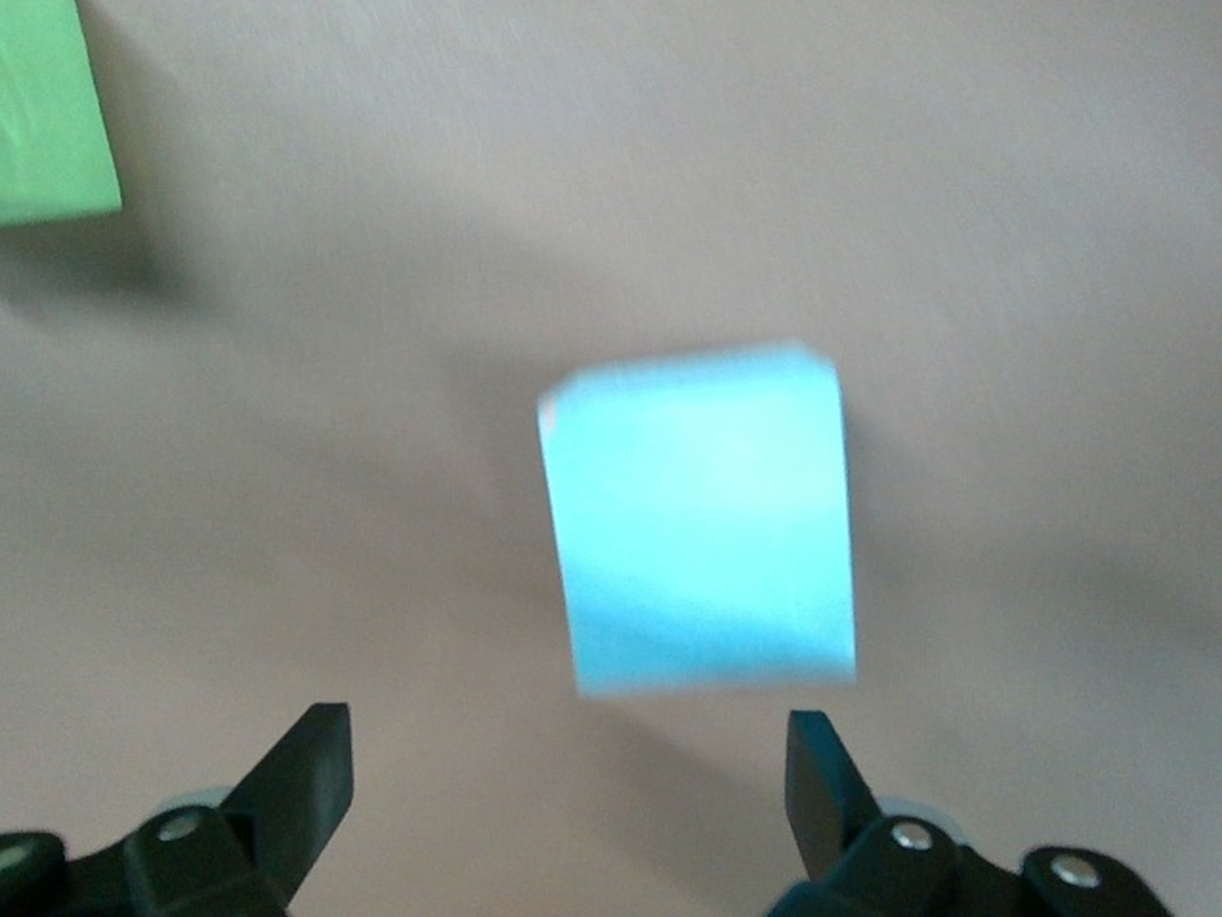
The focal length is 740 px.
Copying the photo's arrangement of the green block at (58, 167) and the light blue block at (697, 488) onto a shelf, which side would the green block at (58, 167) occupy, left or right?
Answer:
left
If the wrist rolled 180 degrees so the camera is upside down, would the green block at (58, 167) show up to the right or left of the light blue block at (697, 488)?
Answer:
right
